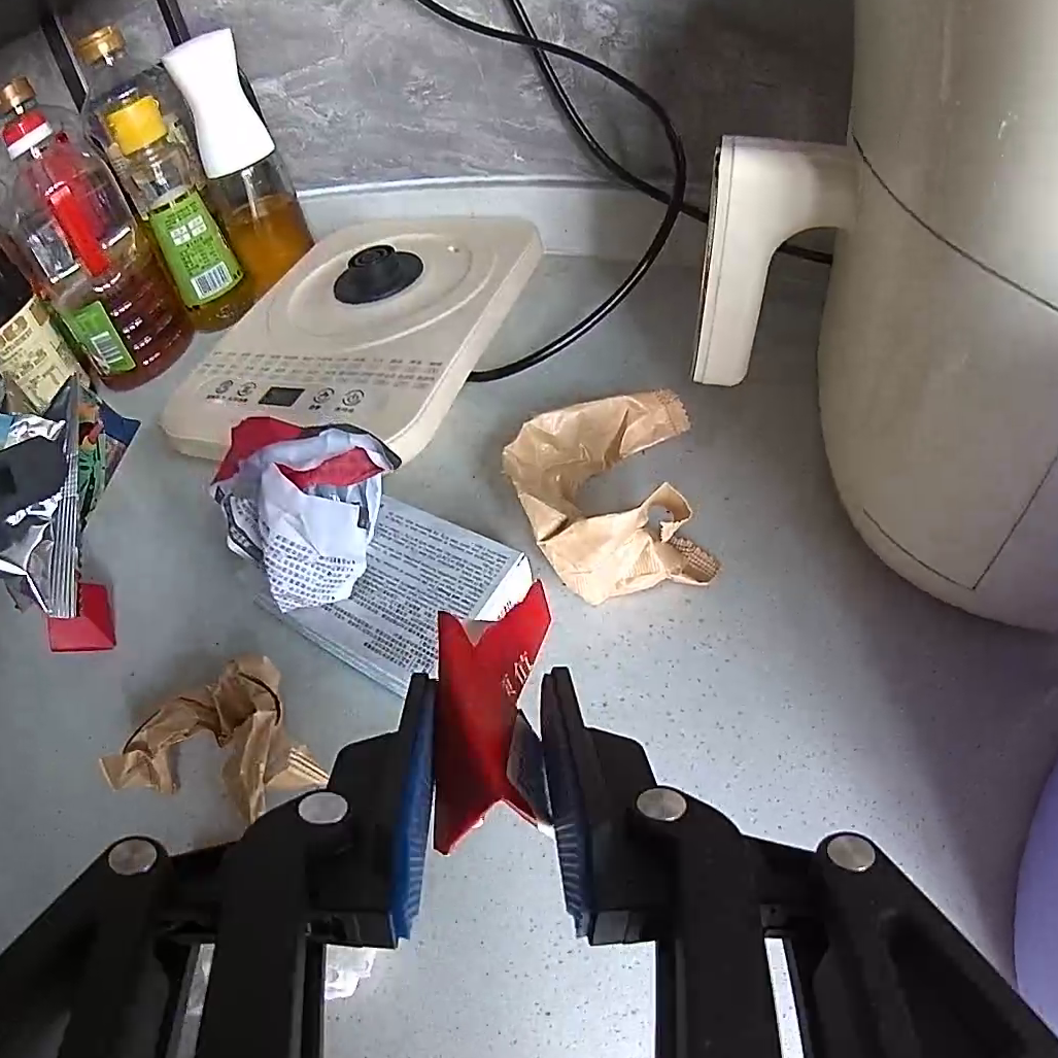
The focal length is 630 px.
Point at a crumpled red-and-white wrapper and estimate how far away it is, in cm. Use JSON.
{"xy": [305, 510], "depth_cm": 19.4}
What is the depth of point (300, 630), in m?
0.239
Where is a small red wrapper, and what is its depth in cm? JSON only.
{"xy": [485, 716], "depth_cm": 12.1}
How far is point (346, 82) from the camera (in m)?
0.350
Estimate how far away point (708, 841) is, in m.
0.067
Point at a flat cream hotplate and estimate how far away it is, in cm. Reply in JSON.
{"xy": [372, 325], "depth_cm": 33.2}
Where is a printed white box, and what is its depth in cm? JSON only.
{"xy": [413, 592], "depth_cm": 22.5}
